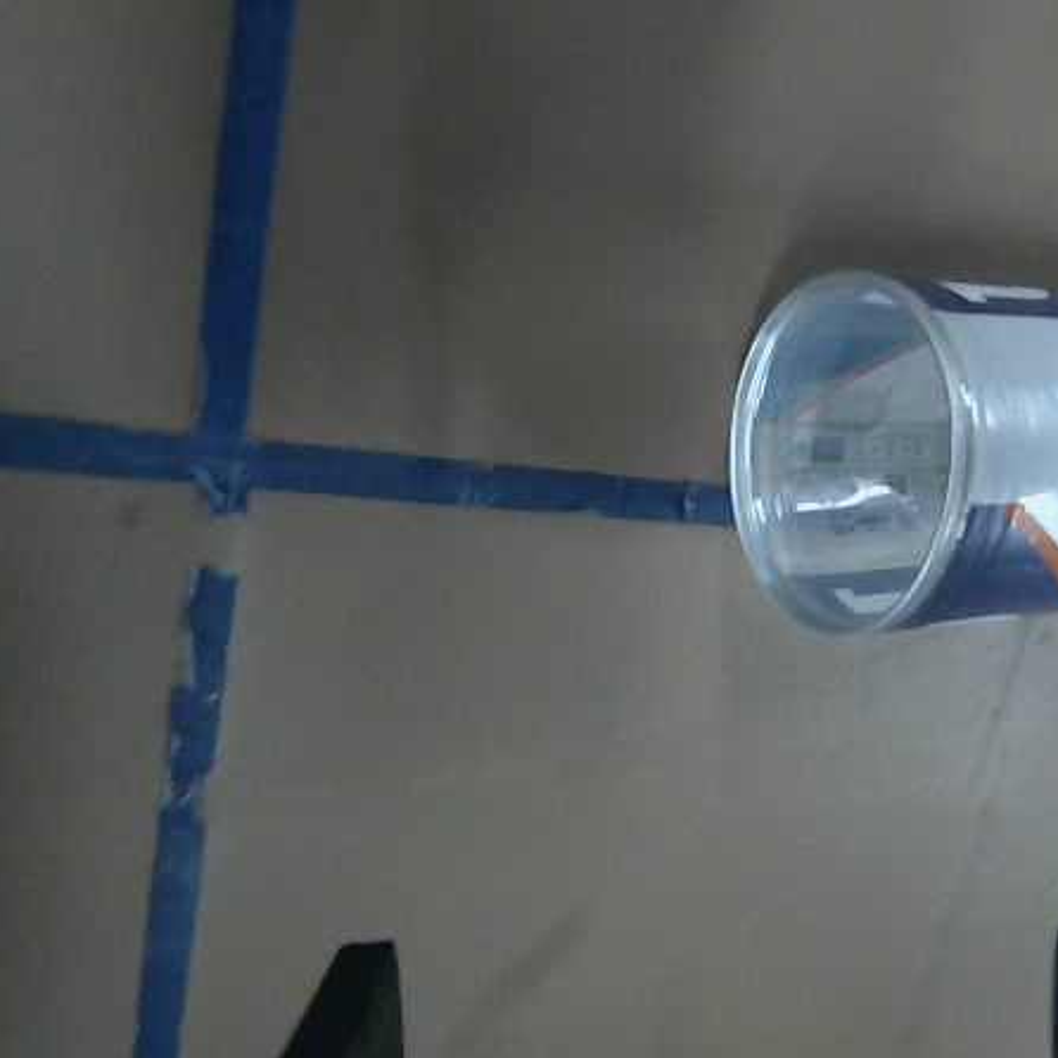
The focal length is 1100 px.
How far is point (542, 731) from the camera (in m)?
0.27
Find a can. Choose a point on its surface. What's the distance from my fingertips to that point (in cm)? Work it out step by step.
Where the fingertips would meet: at (717, 967), depth ~ 16.0 cm
Can: at (954, 451), depth ~ 19.8 cm
Forward = object depth - fingertip depth = 19.8 - 16.0 = 3.8 cm
Right of the fingertips ~ 4.6 cm
Down from the fingertips ~ -7.9 cm
Total distance = sqrt(forward**2 + right**2 + down**2) = sqrt(3.8**2 + 4.6**2 + (-7.9)**2) = 9.9 cm
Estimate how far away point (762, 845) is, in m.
0.32
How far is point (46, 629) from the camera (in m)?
0.21
